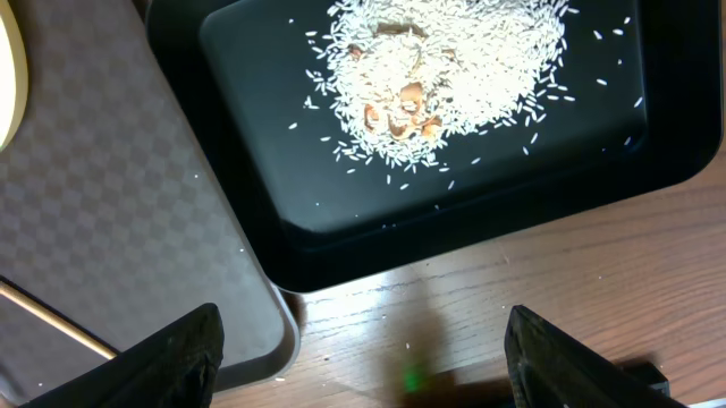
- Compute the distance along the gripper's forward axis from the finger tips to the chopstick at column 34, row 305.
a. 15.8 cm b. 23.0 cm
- a
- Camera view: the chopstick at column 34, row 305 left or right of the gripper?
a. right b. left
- b
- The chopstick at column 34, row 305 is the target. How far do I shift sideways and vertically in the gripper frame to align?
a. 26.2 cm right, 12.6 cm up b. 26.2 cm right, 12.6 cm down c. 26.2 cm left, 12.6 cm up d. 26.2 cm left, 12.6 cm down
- d
